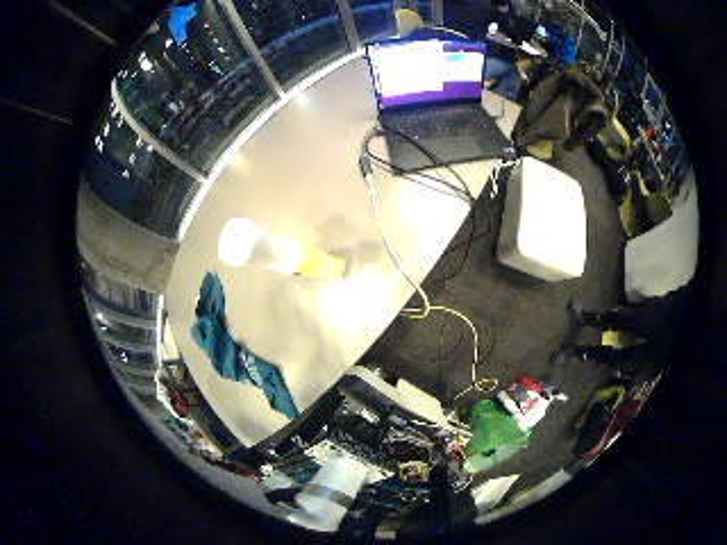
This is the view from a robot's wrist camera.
Which is the more distant of pixel (444, 169) and pixel (328, 375)?
pixel (444, 169)
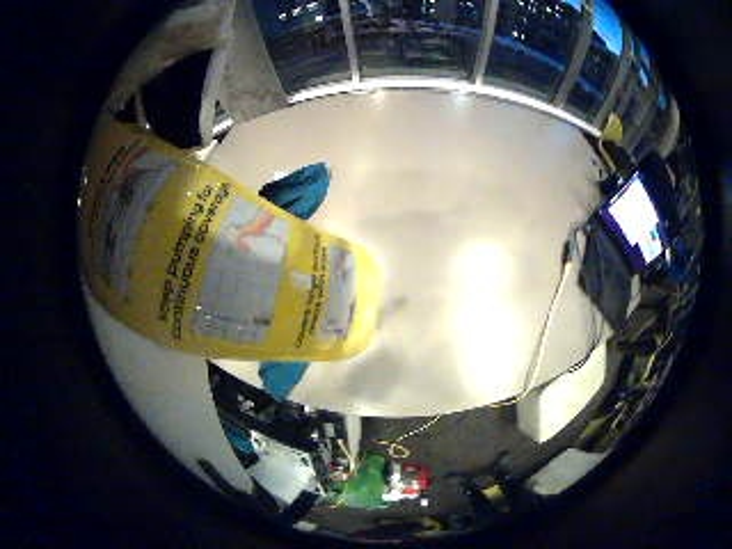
Which is the more distant of pixel (280, 124) and pixel (458, 355)?
pixel (280, 124)
